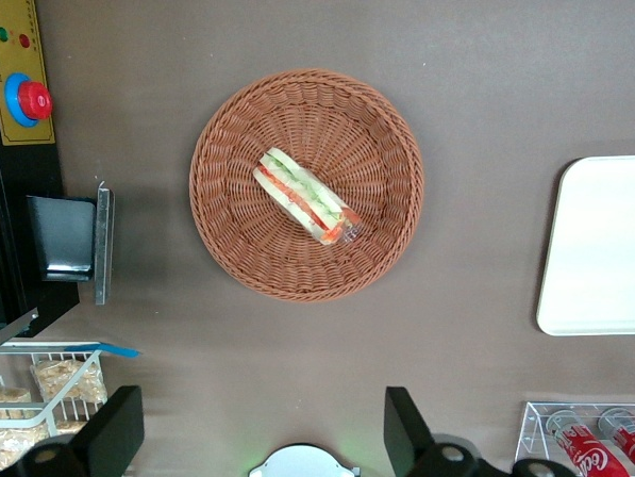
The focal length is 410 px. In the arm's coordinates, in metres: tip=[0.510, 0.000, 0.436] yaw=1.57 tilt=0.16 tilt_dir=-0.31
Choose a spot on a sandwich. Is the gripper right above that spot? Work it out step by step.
Sandwich: at (306, 196)
Spot straight below the gripper: (298, 218)
Offset right in the image ≈ 0.010 m
Offset up in the image ≈ 0.023 m
Image right, in the arm's axes = (cos(yaw), sin(yaw)) = (cos(1.57), sin(1.57)) = (0.001, 1.000)
Image up, in the arm's axes = (-sin(yaw), cos(yaw)) = (-1.000, 0.001)
Move = offset right * image right + offset up * image up = 0.010 * (0.001, 1.000) + 0.023 * (-1.000, 0.001) = (-0.023, 0.010) m
Target = tip + move = (0.510, 0.000) + (-0.023, 0.010) = (0.487, 0.010) m
Distance to move = sqrt((-0.023)^2 + 0.010^2) = 0.025 m
Lined up (within 0.02 m)? 0.025 >= 0.02, so no
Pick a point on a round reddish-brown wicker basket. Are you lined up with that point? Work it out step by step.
Round reddish-brown wicker basket: at (380, 245)
Spot straight below the gripper: (298, 218)
Offset right in the image ≈ 0.107 m
Offset up in the image ≈ -0.053 m
Image right, in the arm's axes = (cos(yaw), sin(yaw)) = (cos(1.57), sin(1.57)) = (0.001, 1.000)
Image up, in the arm's axes = (-sin(yaw), cos(yaw)) = (-1.000, 0.001)
Move = offset right * image right + offset up * image up = 0.107 * (0.001, 1.000) + (-0.053) * (-1.000, 0.001) = (0.053, 0.107) m
Target = tip + move = (0.510, 0.000) + (0.053, 0.107) = (0.563, 0.107) m
Distance to move = sqrt(0.053^2 + 0.107^2) = 0.119 m
Lined up (within 0.02 m)? 0.119 >= 0.02, so no
